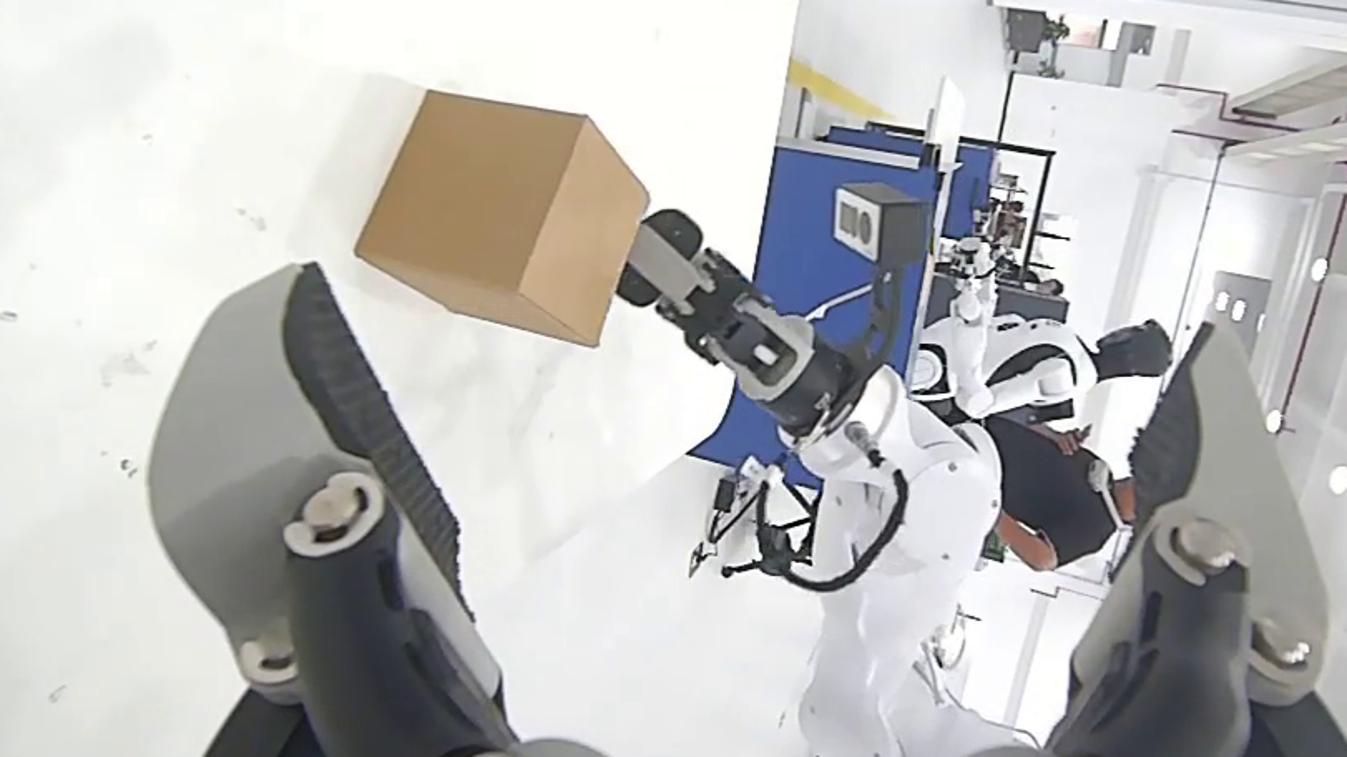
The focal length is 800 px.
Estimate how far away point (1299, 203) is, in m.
6.860
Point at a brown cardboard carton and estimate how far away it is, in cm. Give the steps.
Position in the image: (504, 213)
Endpoints: (392, 168), (627, 252)
Size in the image = √((627 − 392)² + (252 − 168)²) = 250 px
Real size ≈ 10.7 cm
Depth = focal length × real size ÷ size in the image = 800 × 10.7 ÷ 250 = 34.2 cm
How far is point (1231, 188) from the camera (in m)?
6.922
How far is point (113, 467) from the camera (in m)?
0.247
